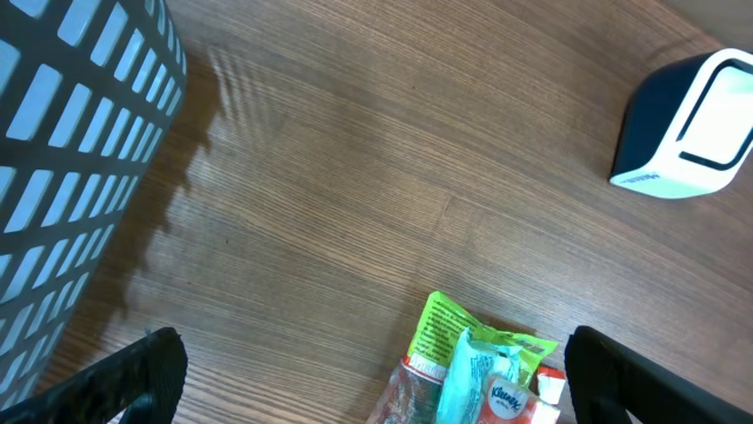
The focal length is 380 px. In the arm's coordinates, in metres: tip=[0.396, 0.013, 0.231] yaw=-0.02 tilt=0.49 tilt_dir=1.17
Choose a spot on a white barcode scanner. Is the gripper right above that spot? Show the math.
White barcode scanner: pixel (686, 137)
Spot straight below the gripper: (321, 250)
Error right in the image ~ 0.308 m
Error up in the image ~ 0.102 m
Image right, in the arm's axes = (cos(yaw), sin(yaw)) = (cos(-0.02), sin(-0.02)) = (1.000, -0.020)
Image up, in the arm's axes = (-sin(yaw), cos(yaw)) = (0.020, 1.000)
Move = error right * image right + error up * image up = 0.308 * (1.000, -0.020) + 0.102 * (0.020, 1.000) = (0.310, 0.096) m
Goal = tip + move = (0.396, 0.013) + (0.310, 0.096) = (0.706, 0.109) m
Length of the move = sqrt(0.310**2 + 0.096**2) = 0.325 m
Lined up (within 0.02 m)? 0.325 >= 0.02, so no
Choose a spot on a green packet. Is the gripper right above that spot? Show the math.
Green packet: pixel (445, 319)
Spot straight below the gripper: (321, 250)
Error right in the image ~ 0.108 m
Error up in the image ~ -0.060 m
Image right, in the arm's axes = (cos(yaw), sin(yaw)) = (cos(-0.02), sin(-0.02)) = (1.000, -0.020)
Image up, in the arm's axes = (-sin(yaw), cos(yaw)) = (0.020, 1.000)
Move = error right * image right + error up * image up = 0.108 * (1.000, -0.020) + (-0.060) * (0.020, 1.000) = (0.107, -0.062) m
Goal = tip + move = (0.396, 0.013) + (0.107, -0.062) = (0.503, -0.049) m
Length of the move = sqrt(0.107**2 + (-0.062)**2) = 0.124 m
Lined up (within 0.02 m)? 0.124 >= 0.02, so no
